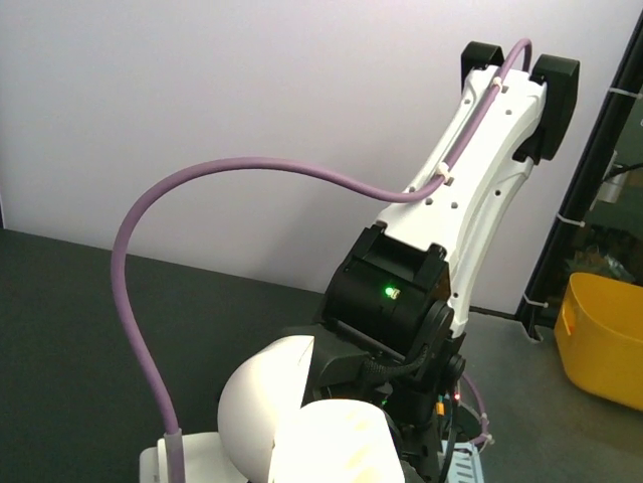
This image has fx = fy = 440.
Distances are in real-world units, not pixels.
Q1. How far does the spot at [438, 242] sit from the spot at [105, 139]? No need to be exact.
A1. ~667 mm.

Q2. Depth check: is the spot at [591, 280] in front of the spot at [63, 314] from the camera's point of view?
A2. No.

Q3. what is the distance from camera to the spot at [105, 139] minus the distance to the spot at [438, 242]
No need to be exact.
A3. ~463 mm.

